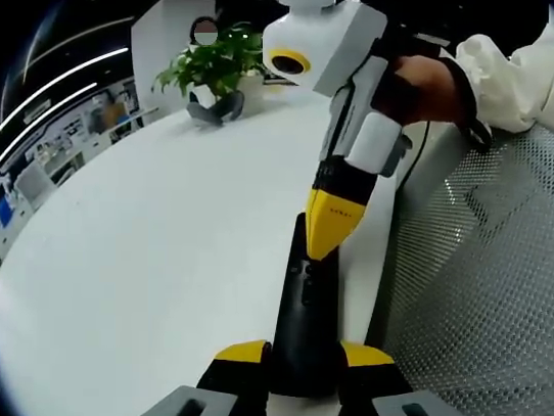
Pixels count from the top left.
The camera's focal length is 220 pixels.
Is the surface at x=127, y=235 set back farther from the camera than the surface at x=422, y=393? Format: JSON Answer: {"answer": true}
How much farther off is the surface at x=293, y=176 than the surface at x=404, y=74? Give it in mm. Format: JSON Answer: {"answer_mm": 181}
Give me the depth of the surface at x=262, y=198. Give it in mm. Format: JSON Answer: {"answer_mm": 244}
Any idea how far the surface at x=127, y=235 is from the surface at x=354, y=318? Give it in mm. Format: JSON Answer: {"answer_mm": 263}
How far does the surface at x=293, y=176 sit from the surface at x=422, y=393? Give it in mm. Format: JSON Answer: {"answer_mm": 261}
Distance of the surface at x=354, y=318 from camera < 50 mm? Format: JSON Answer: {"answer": false}
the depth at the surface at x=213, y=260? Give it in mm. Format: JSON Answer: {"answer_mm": 179}
